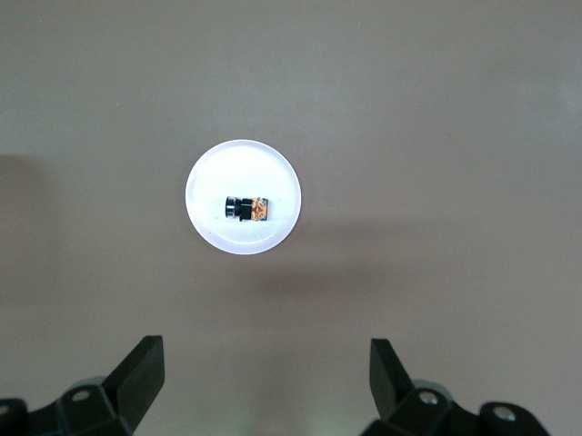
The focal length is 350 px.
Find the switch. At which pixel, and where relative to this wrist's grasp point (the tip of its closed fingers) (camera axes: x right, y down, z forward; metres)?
[243,208], offset (-0.068, -0.077, 0.392)

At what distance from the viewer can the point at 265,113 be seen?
55.8 cm

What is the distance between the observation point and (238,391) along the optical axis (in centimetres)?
63.9

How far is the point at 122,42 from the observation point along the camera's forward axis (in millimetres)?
540

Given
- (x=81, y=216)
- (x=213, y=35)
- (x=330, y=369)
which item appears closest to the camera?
(x=213, y=35)

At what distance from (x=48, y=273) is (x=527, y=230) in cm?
82.1

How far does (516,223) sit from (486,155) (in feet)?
0.417

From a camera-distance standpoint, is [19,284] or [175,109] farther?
[19,284]

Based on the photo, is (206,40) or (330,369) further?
(330,369)

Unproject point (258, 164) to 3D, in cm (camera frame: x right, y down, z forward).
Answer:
(-5.6, -8.8, 57.1)

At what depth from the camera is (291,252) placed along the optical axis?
59.6 cm

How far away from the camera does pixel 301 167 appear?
573 millimetres

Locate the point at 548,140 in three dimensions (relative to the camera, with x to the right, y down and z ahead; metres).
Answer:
(0.411, -0.128, 0.561)

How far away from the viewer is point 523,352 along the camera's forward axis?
61.9 centimetres

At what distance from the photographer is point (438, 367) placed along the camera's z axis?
62.7 cm

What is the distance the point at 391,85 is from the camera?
0.549 m

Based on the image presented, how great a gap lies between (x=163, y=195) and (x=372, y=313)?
0.408 m

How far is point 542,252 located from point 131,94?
2.380ft
